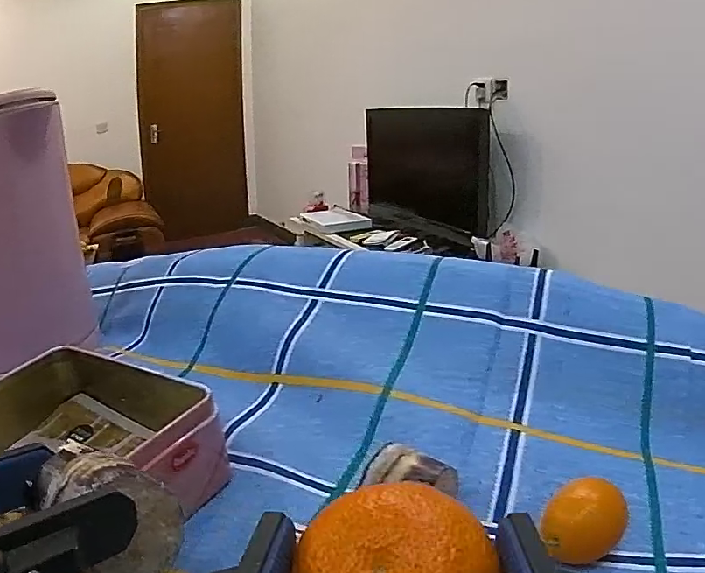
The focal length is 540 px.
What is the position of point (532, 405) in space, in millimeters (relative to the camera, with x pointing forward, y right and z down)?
(296, 105, 68)

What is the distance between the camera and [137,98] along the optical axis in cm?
391.5

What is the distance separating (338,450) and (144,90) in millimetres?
4338

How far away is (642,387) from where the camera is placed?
0.285 meters

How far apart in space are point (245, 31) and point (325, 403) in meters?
4.516

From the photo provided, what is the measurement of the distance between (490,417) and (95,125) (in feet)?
14.261

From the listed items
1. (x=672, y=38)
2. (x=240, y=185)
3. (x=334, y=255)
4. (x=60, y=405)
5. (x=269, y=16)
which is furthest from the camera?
(x=240, y=185)

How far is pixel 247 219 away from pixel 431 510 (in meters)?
4.608

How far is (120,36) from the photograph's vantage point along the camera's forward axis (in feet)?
12.204

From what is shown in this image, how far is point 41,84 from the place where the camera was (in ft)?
11.563

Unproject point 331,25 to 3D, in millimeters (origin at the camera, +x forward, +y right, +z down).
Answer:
(2802, -141, -1492)

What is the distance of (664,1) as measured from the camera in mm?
1110

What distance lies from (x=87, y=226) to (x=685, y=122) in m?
3.393

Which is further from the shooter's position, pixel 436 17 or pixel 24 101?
pixel 436 17

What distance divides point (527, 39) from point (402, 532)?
181.8 centimetres

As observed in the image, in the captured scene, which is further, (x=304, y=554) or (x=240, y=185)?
(x=240, y=185)

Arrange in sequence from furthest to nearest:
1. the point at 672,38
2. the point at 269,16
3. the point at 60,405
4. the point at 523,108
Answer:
the point at 269,16, the point at 523,108, the point at 672,38, the point at 60,405

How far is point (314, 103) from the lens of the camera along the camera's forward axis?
3126 mm

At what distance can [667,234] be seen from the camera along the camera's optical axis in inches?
49.02

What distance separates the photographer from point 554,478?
0.240 meters

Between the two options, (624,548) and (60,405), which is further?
(60,405)

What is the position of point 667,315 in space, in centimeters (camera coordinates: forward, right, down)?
(31.0, 20.6, 1.2)

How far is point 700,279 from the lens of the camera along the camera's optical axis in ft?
3.828
